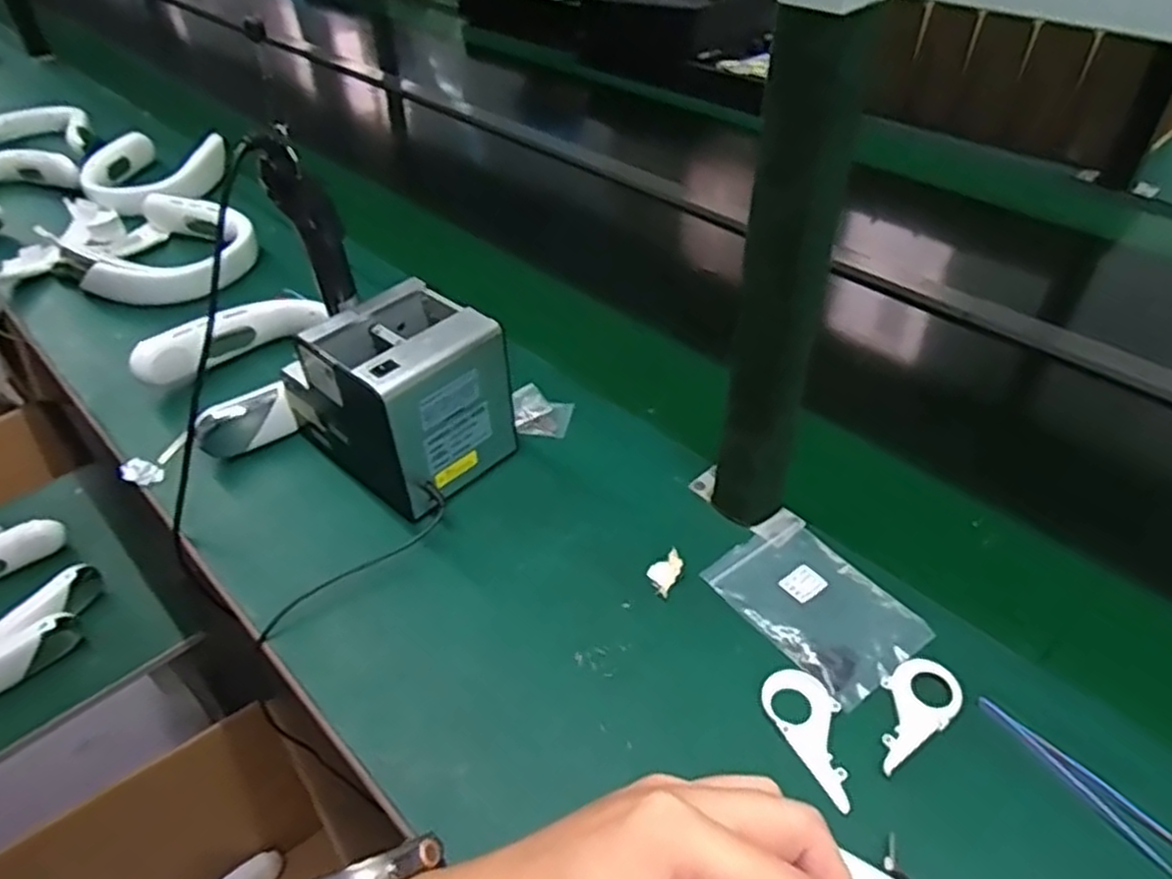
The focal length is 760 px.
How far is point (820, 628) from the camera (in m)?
0.58
